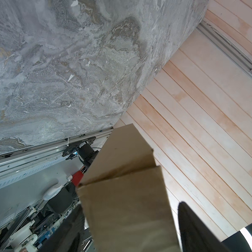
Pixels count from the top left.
From this vantage point, how far off is point 203,52? Tell me briefly. The camera is separated from point 203,52 by 74.6 centimeters.
Is the box near 125,196 nearer the camera than point 173,123, or is it the reverse? Answer in a sentence. Checking the box near 125,196 against point 173,123, the one with less depth is the box near 125,196.
I want to know how far point 154,14 is from the camera. Tell me briefly. Point 154,14 lies at roughly 37.5 centimeters from the camera.
